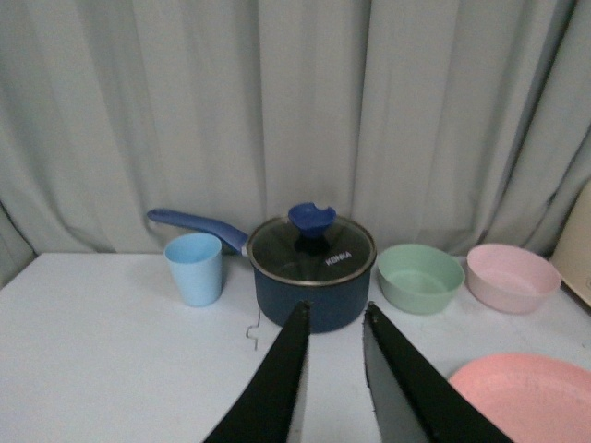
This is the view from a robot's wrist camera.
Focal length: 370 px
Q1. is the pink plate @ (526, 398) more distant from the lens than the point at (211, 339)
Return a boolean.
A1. false

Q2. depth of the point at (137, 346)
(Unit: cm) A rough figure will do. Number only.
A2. 46

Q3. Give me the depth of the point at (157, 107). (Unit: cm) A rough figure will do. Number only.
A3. 46

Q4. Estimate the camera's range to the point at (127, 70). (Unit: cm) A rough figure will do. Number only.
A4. 45

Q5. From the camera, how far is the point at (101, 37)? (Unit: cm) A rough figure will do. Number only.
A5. 42

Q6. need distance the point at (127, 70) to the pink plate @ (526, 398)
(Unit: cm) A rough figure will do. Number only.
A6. 58

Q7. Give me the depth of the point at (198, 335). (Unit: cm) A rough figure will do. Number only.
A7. 48

